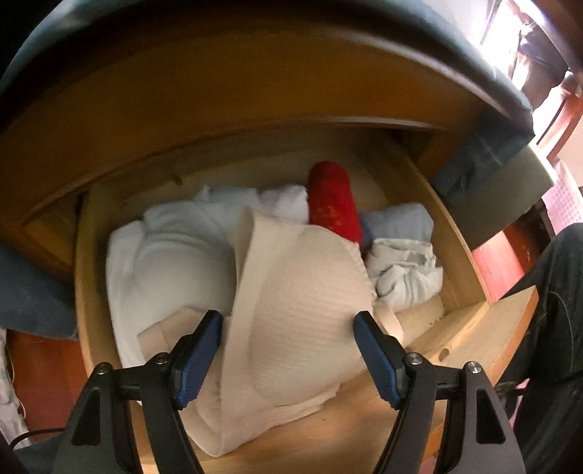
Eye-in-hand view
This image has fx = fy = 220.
**Question:** Distance of point (x=403, y=159) from the lens? Give it in mm. Leave out the unit.
**Answer:** 238

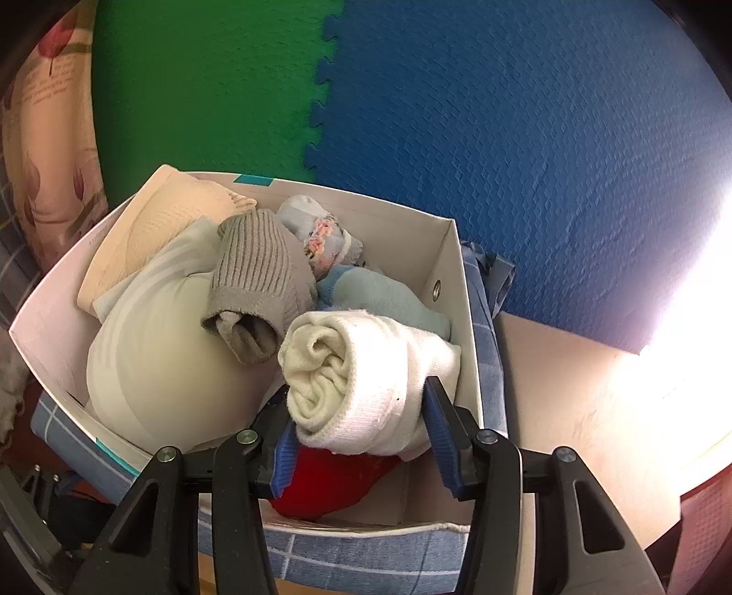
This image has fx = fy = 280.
**Question:** Distance of point (x=234, y=440) from the lens? Give it in mm. Leave out the unit.
**Answer:** 74

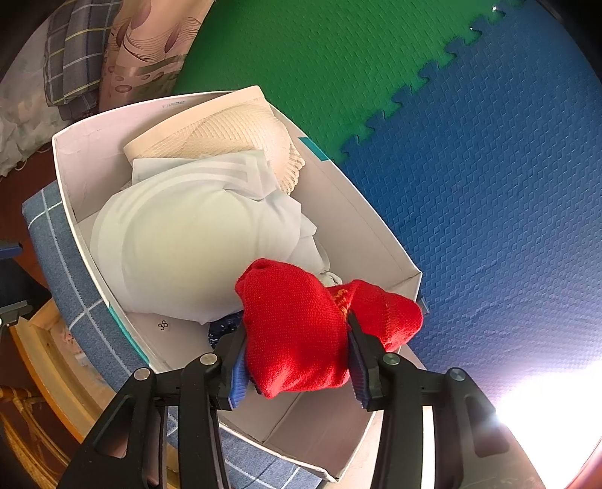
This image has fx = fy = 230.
**Question:** Distance of point (x=132, y=90) from the lens? Give it in mm. Leave out the unit.
**Answer:** 336

